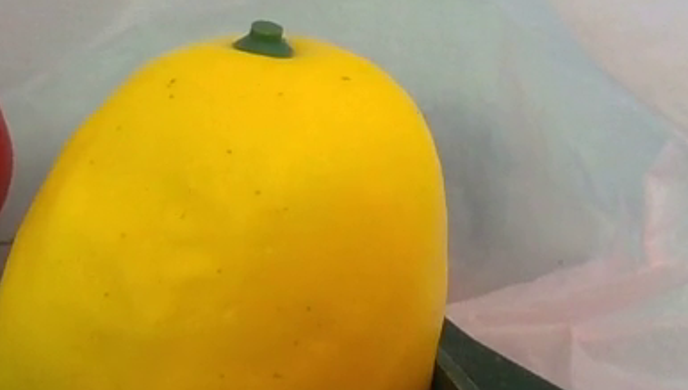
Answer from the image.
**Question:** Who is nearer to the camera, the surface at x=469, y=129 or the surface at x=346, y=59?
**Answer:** The surface at x=346, y=59.

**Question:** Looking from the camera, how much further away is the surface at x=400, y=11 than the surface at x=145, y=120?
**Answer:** Approx. 129mm.

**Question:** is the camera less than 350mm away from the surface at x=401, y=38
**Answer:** Yes.

